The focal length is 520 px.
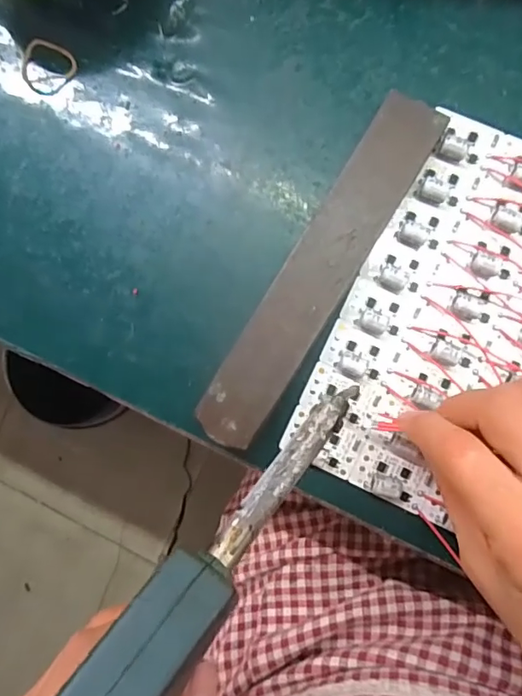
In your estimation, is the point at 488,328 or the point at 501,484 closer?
the point at 501,484

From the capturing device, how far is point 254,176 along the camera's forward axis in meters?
0.290

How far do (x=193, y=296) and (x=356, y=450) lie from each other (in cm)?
12.1

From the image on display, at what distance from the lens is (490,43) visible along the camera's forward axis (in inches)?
11.30

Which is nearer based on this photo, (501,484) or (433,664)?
(501,484)

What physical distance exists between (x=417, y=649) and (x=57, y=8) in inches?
16.98

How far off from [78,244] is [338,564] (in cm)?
27.3

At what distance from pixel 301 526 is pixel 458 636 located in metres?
0.121

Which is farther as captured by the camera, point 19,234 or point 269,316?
point 19,234

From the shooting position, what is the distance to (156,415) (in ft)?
0.942

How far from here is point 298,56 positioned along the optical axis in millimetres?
294

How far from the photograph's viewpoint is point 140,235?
0.293 m

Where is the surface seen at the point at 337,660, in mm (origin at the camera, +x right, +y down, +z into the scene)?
(47, 194, 325)

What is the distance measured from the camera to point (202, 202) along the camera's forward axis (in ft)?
0.960

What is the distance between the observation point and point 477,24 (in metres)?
0.288

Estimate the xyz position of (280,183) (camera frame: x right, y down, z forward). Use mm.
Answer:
(11, -90, 288)

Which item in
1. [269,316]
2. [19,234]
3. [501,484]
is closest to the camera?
[501,484]

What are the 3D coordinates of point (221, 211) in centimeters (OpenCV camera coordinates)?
(-2.2, -7.6, 29.0)

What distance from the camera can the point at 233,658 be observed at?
14.24 inches

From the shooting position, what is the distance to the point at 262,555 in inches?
15.12

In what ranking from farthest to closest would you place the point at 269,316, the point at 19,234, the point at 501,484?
the point at 19,234
the point at 269,316
the point at 501,484

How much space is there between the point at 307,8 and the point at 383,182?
0.382 ft

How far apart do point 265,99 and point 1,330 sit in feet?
0.649
